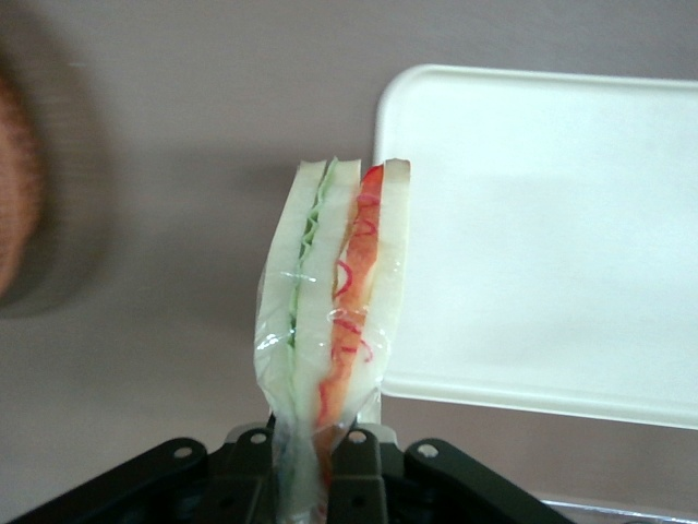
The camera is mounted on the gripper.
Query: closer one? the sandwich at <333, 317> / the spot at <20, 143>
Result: sandwich at <333, 317>
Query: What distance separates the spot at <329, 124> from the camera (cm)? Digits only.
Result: 30.8
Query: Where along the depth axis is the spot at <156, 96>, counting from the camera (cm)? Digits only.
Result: 31.2
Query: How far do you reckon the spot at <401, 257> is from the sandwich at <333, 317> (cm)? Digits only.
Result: 3.6
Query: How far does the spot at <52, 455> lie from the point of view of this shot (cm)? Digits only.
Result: 46.2
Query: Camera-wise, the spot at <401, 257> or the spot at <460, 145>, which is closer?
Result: spot at <401, 257>
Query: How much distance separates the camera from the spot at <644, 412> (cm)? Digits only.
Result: 36.9
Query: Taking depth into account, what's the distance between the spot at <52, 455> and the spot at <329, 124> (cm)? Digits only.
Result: 46.6
